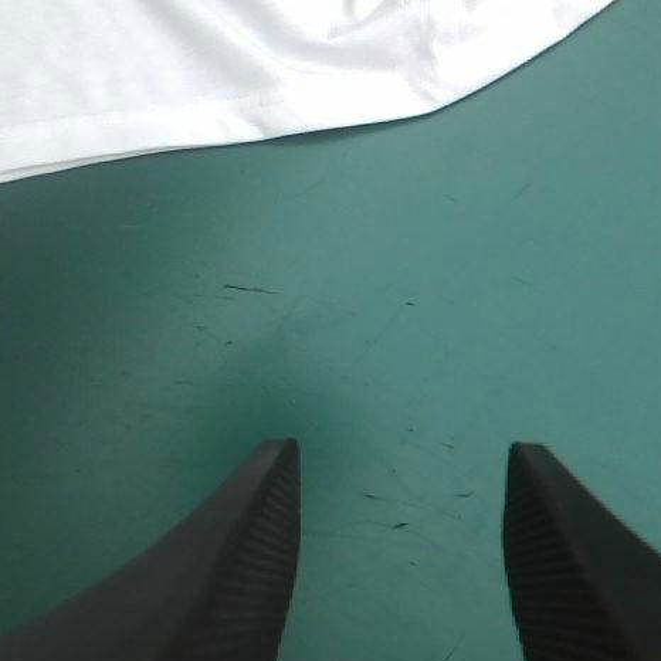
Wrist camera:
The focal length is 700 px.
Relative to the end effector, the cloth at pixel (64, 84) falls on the left.
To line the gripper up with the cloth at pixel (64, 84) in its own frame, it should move 145 millimeters left and 55 millimeters up.
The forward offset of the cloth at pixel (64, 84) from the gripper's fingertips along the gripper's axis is 215 millimeters.
